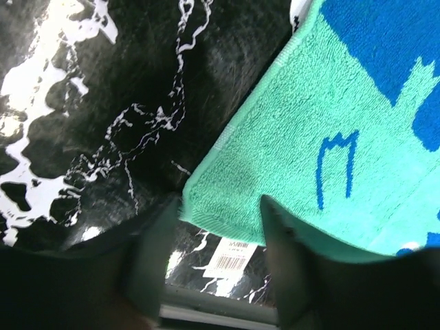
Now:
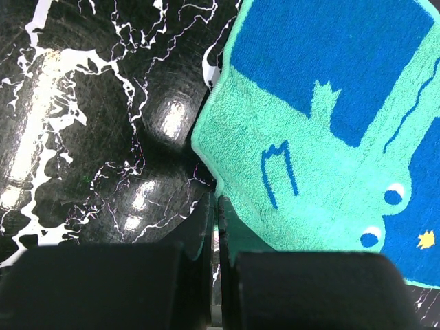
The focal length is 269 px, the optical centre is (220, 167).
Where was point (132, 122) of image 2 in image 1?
[179, 54]
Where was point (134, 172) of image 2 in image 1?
[167, 126]
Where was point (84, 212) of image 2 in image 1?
[93, 166]
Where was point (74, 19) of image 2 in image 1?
out of view
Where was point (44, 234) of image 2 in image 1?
[35, 185]
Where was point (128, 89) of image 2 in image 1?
[185, 1]
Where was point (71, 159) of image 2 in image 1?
[85, 90]
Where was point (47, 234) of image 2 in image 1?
[39, 185]
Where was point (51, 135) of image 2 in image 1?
[62, 47]
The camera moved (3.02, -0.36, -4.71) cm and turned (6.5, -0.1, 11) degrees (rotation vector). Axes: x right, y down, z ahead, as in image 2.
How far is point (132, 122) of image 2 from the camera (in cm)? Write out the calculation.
Match in image 1: (179, 54)
Lens distortion: small
Without the rotation = (179, 54) rotated by (-6.5, 0.1, -11) degrees = (164, 98)
Shift in x = 164 − 132 = 32 px
Pixels from centre = 164 − 220 = -56 px
Depth = (focal length × move right − pixels from centre × move ahead) / shift = (269 × 3.02 − (-56) × (-4.71)) / 32 = (812.38 − 263.76) / 32 = 548.62 / 32 = 17.1 cm
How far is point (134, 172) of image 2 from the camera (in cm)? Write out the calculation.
Match in image 1: (167, 126)
Lens distortion: small
Without the rotation = (167, 126) rotated by (-6.5, 0.1, -11) degrees = (164, 167)
Shift in x = 164 − 134 = 30 px
Pixels from centre = 164 − 220 = -56 px
Depth = (focal length × move right − pixels from centre × move ahead) / shift = (269 × 3.02 − (-56) × (-4.71)) / 30 = (812.38 − 263.76) / 30 = 548.62 / 30 = 18.3 cm
